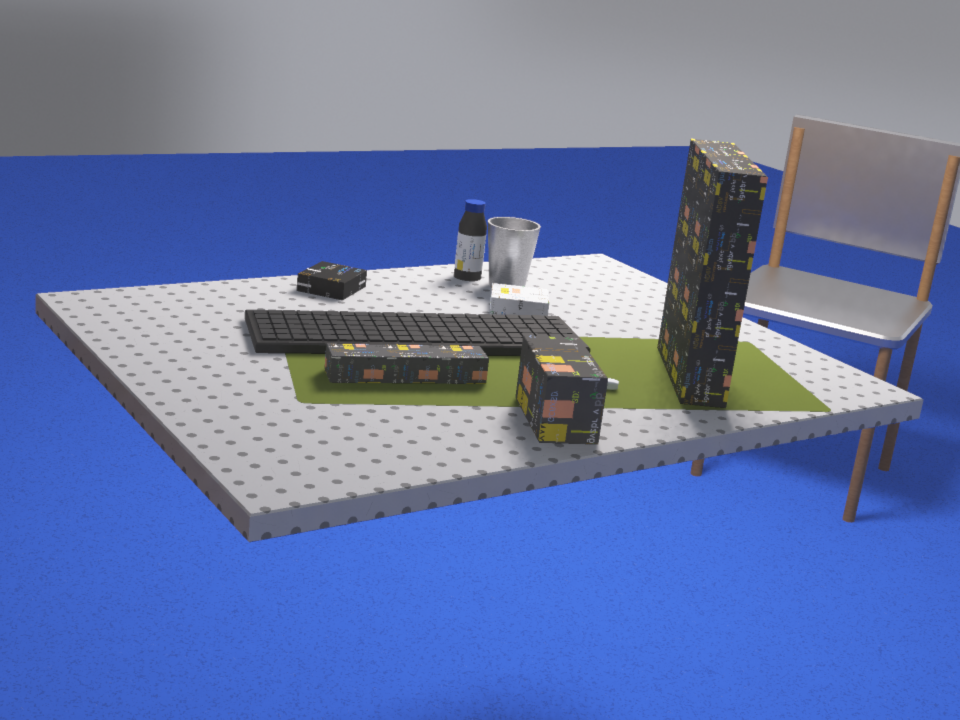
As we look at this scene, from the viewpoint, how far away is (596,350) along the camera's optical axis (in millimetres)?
1796

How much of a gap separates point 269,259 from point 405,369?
318.6 cm

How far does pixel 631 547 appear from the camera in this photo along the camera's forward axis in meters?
2.917

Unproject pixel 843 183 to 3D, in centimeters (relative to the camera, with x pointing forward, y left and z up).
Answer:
(336.1, -90.4, 43.9)

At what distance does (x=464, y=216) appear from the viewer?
79.56 inches

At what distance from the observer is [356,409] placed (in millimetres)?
1511

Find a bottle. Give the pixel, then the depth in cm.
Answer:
[471,242], 202.0 cm

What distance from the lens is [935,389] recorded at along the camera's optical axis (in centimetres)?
414.7

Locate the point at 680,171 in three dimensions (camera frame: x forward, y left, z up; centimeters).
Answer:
(705.7, -104.7, 98.4)

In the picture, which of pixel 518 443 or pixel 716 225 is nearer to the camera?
pixel 518 443

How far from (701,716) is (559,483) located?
1058 millimetres

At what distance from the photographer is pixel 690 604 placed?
8.885 feet

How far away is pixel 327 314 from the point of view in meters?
1.764

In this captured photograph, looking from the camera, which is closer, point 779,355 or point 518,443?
point 518,443

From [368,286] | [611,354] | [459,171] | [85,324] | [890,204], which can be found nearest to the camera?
[85,324]

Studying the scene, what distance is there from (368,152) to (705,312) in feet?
17.054

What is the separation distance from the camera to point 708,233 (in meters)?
1.568

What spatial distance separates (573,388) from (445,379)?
210 mm
